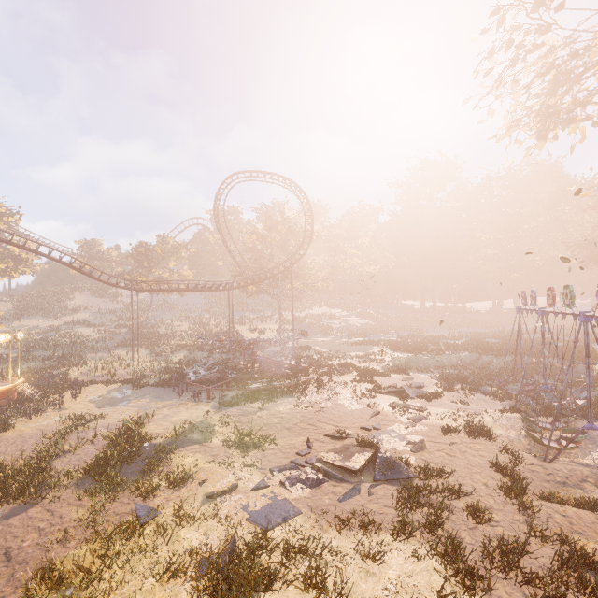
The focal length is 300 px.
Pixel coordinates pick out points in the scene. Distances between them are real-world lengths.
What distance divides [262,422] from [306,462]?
4631 mm

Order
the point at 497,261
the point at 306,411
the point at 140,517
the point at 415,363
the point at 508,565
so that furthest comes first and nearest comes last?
the point at 497,261 > the point at 415,363 > the point at 306,411 > the point at 140,517 > the point at 508,565

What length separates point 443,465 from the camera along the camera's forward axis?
1234 cm

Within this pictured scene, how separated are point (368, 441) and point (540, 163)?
271 ft

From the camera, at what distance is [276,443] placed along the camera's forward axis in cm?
1465

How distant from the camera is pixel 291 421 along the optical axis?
16.9m

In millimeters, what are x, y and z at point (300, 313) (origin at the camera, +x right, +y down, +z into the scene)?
(329, 3400, 70188)

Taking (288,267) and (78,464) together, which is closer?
(78,464)

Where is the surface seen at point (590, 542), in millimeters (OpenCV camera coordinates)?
(8472, 7085, 8703)

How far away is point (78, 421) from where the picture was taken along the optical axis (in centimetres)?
1698

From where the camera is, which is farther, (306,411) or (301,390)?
(301,390)

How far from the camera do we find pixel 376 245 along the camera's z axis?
7525 centimetres

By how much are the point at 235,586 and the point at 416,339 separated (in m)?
43.3

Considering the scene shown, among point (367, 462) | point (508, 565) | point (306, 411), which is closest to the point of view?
point (508, 565)

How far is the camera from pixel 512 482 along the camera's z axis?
10.9 m

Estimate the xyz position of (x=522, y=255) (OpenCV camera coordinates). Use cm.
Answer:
(4940, -959, 6600)

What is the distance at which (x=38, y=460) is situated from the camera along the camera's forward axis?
12.8m

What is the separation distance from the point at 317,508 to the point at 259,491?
233 centimetres

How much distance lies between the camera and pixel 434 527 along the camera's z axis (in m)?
8.95

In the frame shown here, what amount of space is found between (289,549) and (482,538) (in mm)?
5528

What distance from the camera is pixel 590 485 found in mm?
11172

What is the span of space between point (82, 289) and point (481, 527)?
83.0 meters

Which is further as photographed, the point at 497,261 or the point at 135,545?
the point at 497,261
